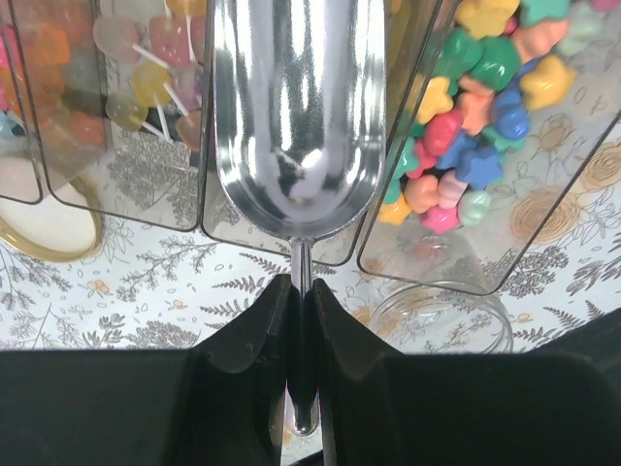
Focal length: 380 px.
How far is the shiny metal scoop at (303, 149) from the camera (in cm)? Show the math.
Real span: about 5.0 cm
Edges: (216, 149), (384, 149)
Span in the image = 384 - 216 = 168 px
Depth = focal length * real span / span in the image = 380 * 5.0 / 168 = 11.3 cm
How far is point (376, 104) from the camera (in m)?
0.108
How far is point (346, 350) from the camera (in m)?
0.076
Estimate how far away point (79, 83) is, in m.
0.206
